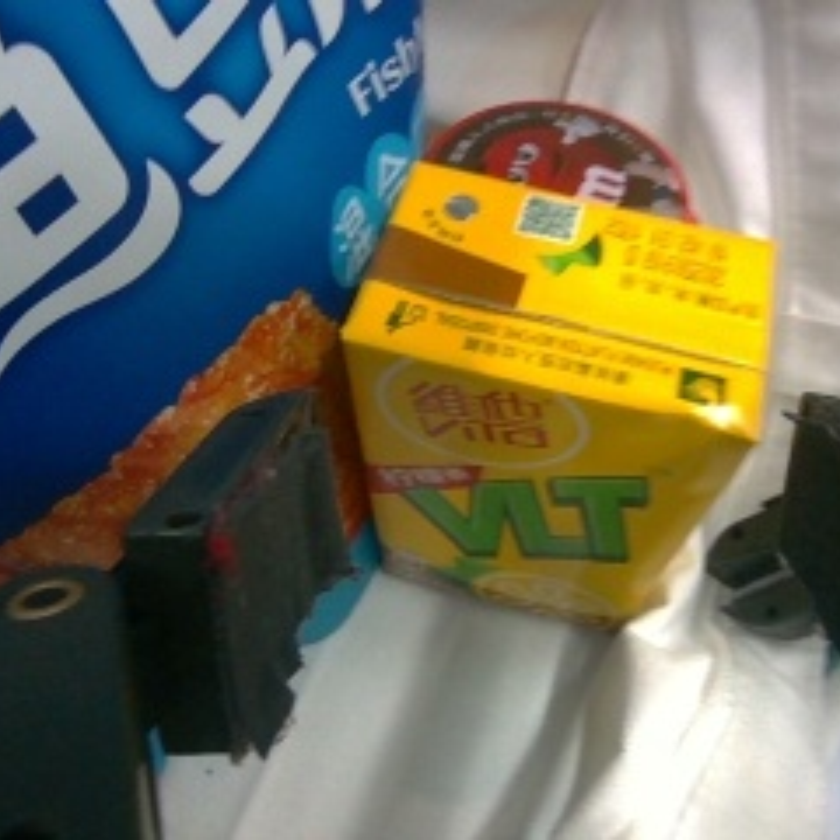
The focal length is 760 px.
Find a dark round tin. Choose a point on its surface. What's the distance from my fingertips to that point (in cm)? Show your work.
Where the fingertips would meet: at (554, 434), depth ≈ 11.2 cm
Dark round tin: at (558, 141), depth ≈ 18.4 cm
Ahead = object depth - fingertip depth = 18.4 - 11.2 = 7.2 cm
Right of the fingertips ≈ 0.7 cm
Down from the fingertips ≈ -7.0 cm
Total distance = √(ahead² + right² + down²) = √(7.2² + 0.7² + (-7.0)²) = 10.1 cm
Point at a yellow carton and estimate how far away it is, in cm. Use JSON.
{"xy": [558, 397], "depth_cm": 11.2}
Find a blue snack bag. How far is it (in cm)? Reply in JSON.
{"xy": [8, 225], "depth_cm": 7.7}
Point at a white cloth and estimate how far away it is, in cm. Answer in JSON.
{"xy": [516, 736], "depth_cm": 18.5}
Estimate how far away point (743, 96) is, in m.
0.204
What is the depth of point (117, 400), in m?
0.099
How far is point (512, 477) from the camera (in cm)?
13.9
